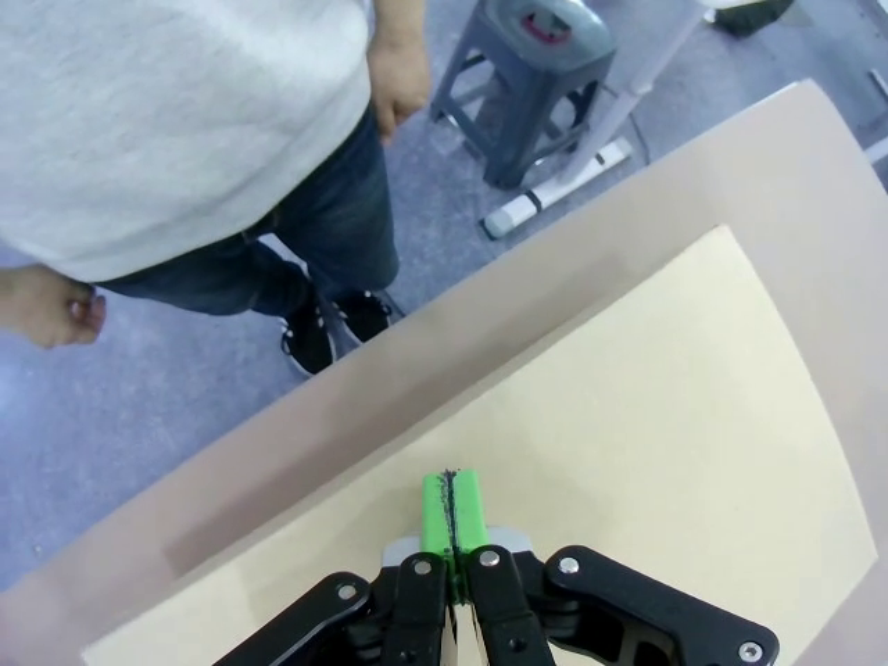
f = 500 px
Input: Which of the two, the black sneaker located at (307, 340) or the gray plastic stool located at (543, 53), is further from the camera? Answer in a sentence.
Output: Of the black sneaker located at (307, 340) and the gray plastic stool located at (543, 53), the more remote from the camera is the black sneaker.
